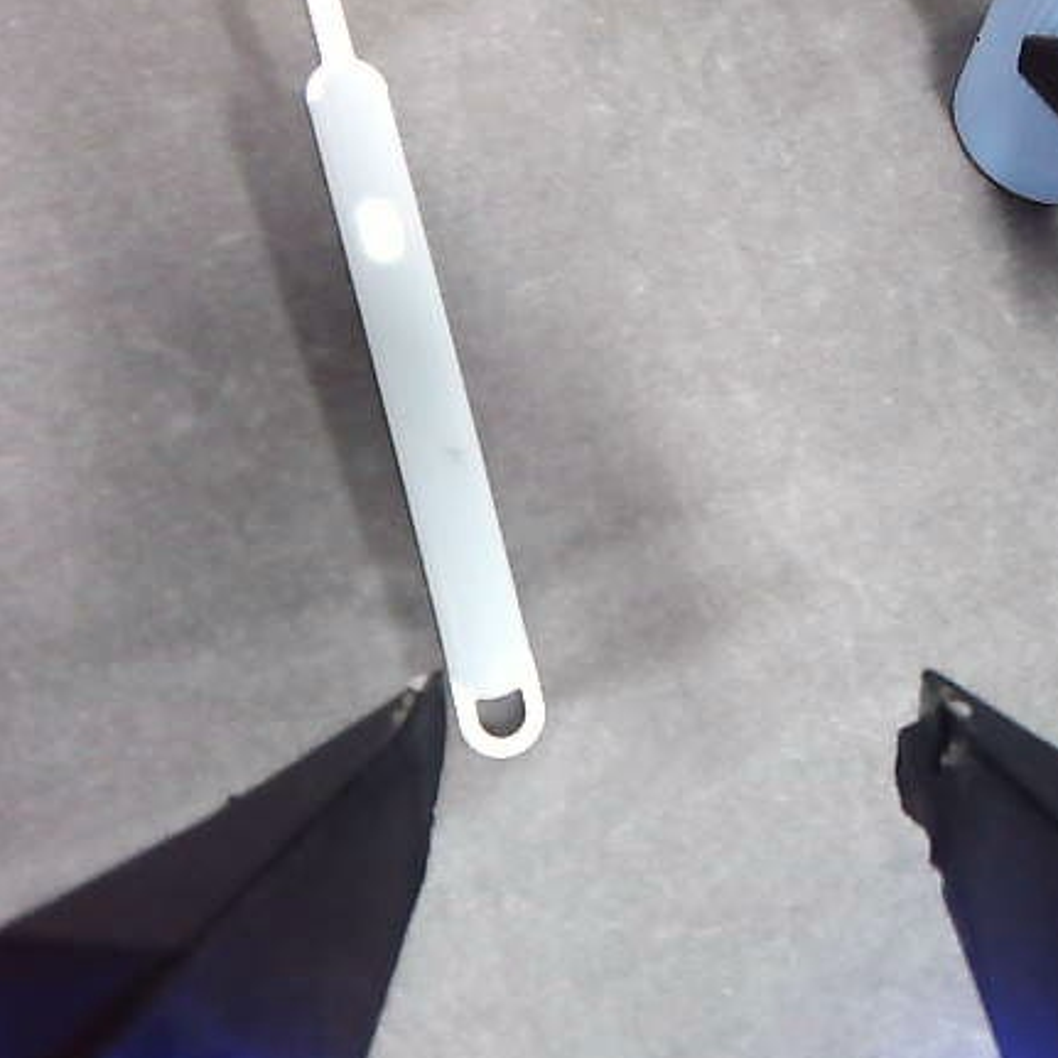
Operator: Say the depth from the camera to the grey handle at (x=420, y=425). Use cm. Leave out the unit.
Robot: 25.2
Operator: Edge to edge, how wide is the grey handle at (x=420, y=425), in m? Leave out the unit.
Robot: 0.018
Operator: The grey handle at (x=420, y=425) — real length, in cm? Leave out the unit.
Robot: 16.8
